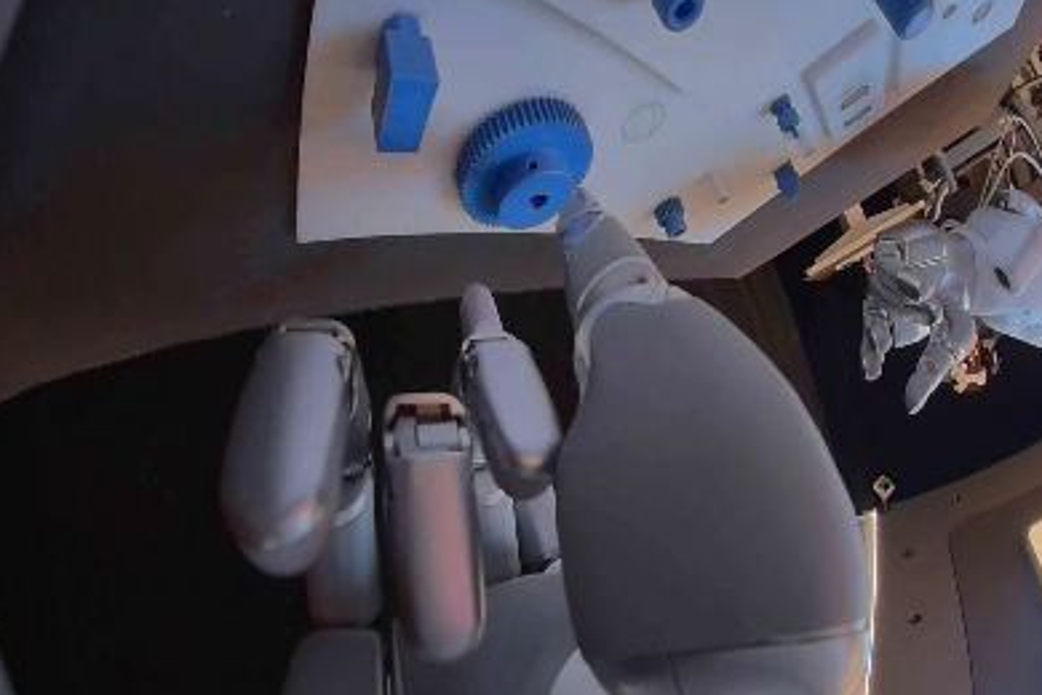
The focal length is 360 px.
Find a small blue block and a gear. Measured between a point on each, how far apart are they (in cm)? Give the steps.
Small blue block: at (402, 81), depth ~ 6.8 cm
Gear: at (522, 161), depth ~ 12.8 cm
Difference across the image ~ 2.2 cm
Depth difference = 12.8 - 6.8 = 6.0 cm
Distance = sqrt(difference across the image**2 + depth difference**2) = sqrt(2.2**2 + 6.0**2) = 6.4 cm
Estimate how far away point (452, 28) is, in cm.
8.3
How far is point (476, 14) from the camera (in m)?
0.083
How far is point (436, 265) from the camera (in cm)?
21.1
